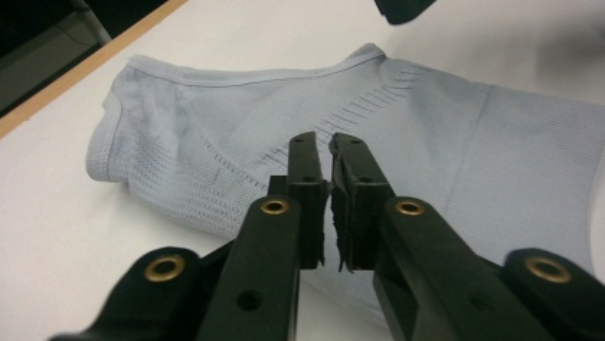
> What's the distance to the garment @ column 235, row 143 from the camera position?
~0.163 meters
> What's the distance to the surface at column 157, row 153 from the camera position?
~0.199 meters
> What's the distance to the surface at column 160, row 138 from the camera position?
~0.212 meters
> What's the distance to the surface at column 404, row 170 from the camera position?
~0.151 meters
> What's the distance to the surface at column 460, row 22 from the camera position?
~0.277 meters
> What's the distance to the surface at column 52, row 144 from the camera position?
~0.280 meters
